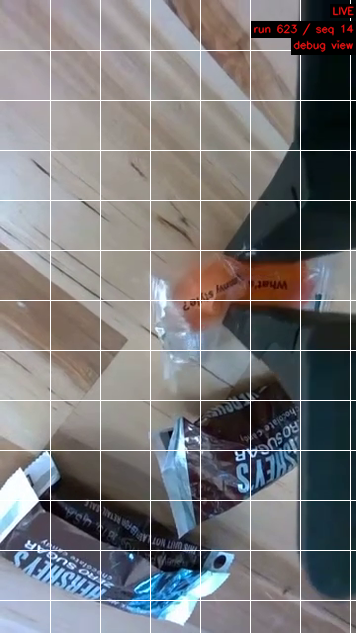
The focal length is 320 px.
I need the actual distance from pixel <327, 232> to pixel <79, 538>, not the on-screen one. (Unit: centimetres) 10.1
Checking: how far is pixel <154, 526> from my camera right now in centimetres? 10.0
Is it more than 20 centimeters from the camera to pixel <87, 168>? nope
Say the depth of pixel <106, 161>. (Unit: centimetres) 9.1
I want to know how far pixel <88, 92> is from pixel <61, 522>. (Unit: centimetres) 11.7
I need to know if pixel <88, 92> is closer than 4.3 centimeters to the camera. nope
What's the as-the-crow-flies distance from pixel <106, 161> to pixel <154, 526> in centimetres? 11.1
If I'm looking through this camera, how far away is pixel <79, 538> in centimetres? 8.7
